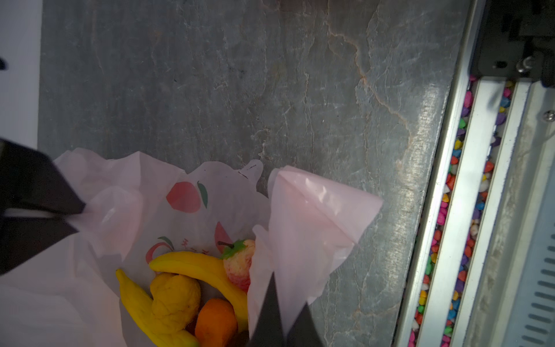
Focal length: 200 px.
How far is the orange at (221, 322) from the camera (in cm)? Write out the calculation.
True span ~ 5.5 cm
Endpoints: (196, 322), (237, 322)
Apparent span = 237 - 196 = 41 px
Depth = focal length * true span / apparent span = 200 * 5.5 / 41 = 26.8 cm
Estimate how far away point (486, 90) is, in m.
0.194
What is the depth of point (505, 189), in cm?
19.4
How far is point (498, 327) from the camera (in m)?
0.200
